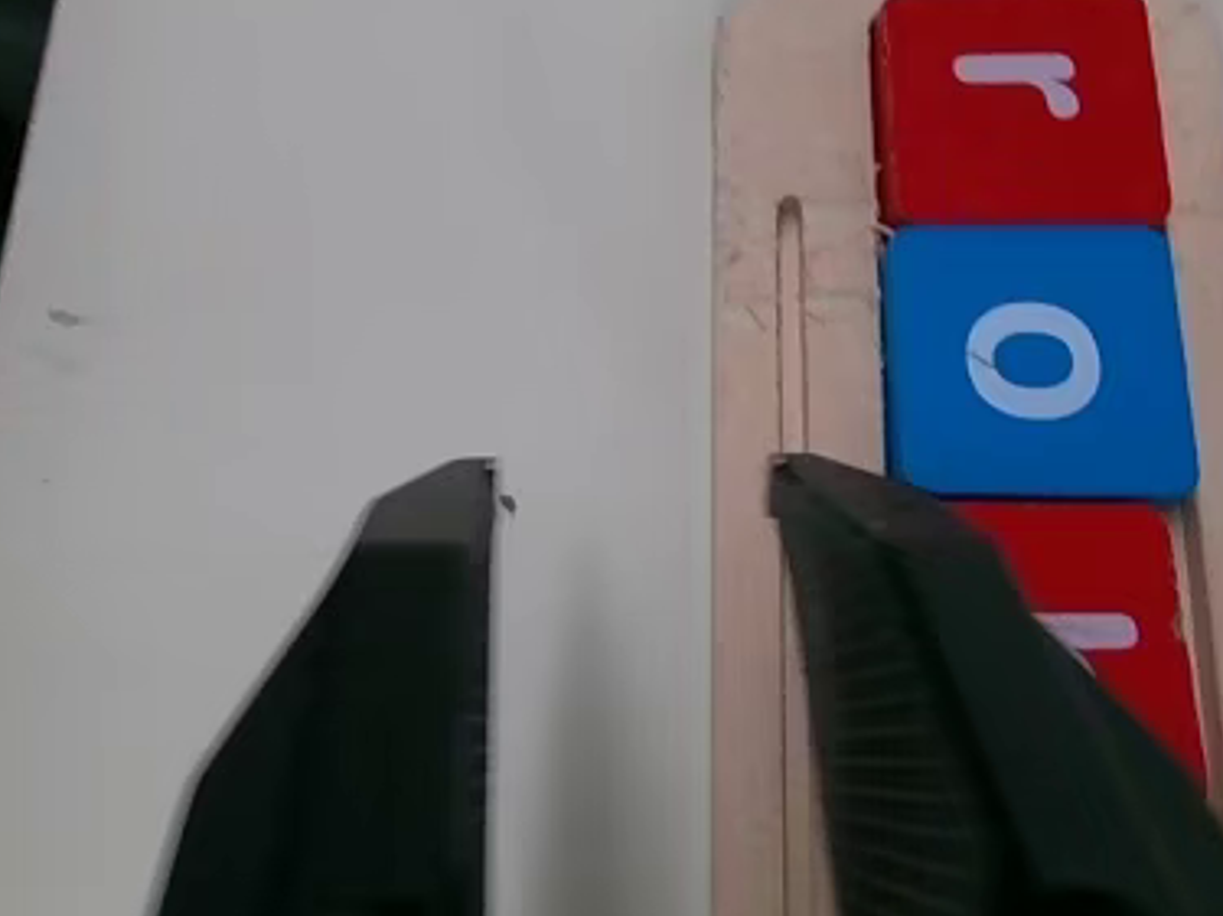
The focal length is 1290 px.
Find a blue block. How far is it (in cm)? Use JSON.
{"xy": [1032, 340], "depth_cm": 13.3}
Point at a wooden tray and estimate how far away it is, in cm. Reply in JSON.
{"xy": [794, 233], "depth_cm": 14.7}
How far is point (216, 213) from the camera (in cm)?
15.9
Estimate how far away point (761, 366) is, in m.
0.14
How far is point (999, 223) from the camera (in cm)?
13.7
